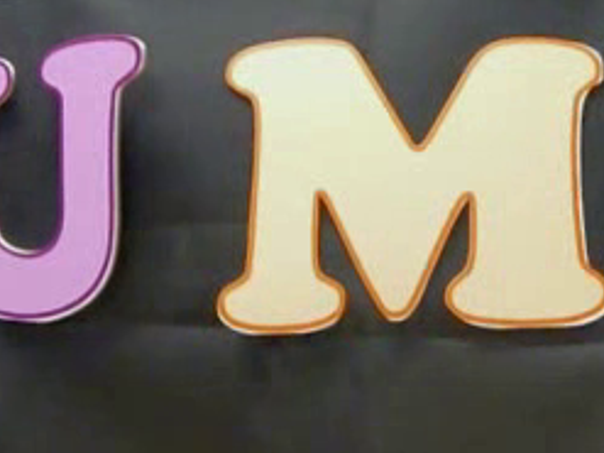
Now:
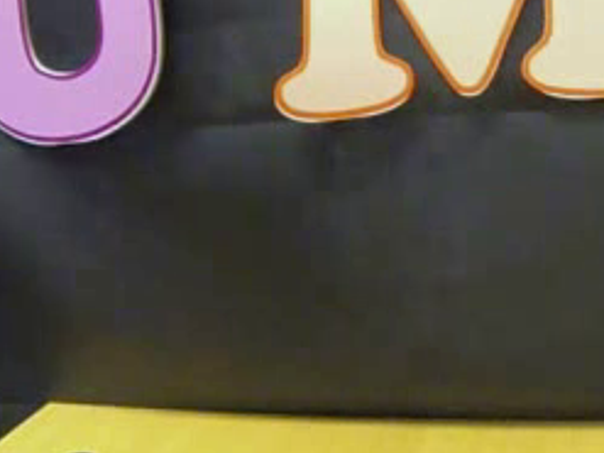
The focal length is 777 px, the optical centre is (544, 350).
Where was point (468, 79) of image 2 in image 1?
[395, 304]
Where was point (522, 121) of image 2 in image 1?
[442, 345]
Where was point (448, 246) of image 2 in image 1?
out of view
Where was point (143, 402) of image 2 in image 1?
out of view
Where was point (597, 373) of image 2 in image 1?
out of view
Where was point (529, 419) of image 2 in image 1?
out of view
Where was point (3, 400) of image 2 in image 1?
out of view
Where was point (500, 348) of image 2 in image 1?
out of view
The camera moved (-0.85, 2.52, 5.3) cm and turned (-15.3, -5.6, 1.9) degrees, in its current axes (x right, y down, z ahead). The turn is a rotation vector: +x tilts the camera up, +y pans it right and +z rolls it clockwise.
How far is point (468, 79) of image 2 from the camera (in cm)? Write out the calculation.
Same point in image 1: (395, 304)
Lens distortion: too large to triangulate
Depth ≈ 60.1 cm
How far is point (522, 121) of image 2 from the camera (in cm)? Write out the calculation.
Same point in image 1: (442, 345)
Lens distortion: too large to triangulate
Depth ≈ 61.4 cm
